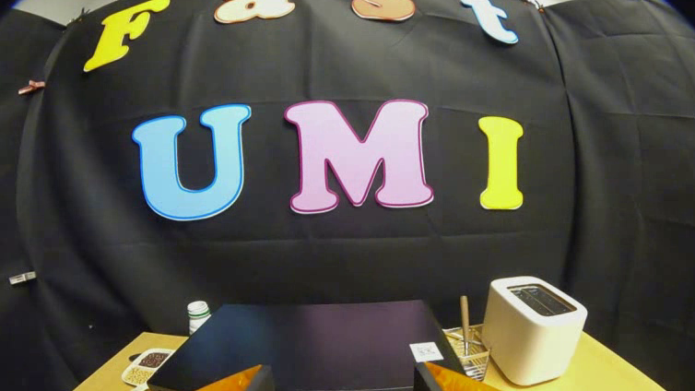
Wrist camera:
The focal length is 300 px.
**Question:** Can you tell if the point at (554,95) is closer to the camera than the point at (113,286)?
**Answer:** no

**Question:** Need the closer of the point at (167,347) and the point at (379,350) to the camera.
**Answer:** the point at (379,350)

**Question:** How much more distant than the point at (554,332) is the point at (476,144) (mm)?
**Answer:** 455 millimetres

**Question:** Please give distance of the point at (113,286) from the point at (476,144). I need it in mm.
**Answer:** 1133 millimetres

